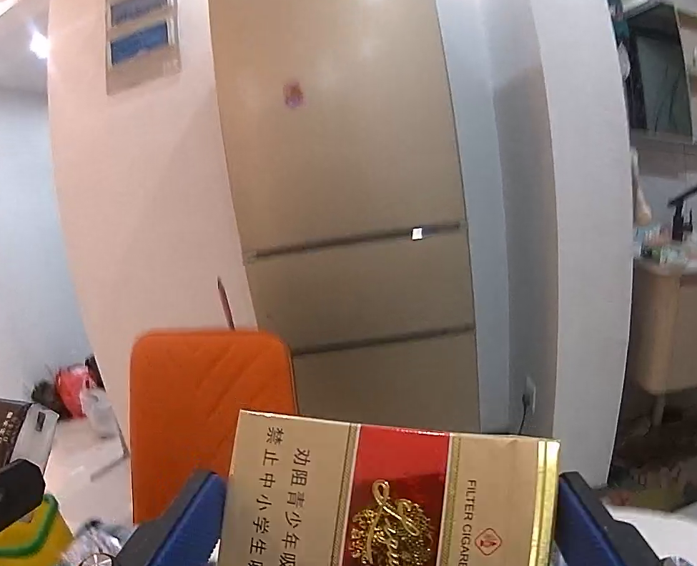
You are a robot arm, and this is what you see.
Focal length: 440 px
Query: How far does the surface at (550, 229) lie from the point of view of this shot?
Result: Roughly 42.8in from the viewpoint.
Query: Which is more close to camera, the surface at (183, 272) or the surface at (317, 129)?
Result: It's the surface at (317, 129).
Query: How far back from the lens is the surface at (474, 375)?
Result: About 41.5in.
Query: which one closer to camera, the surface at (615, 227) or the surface at (374, 487)?
Result: The nearer one is the surface at (374, 487).
Query: distance camera the surface at (520, 63)
Result: Looks like 42.9in.
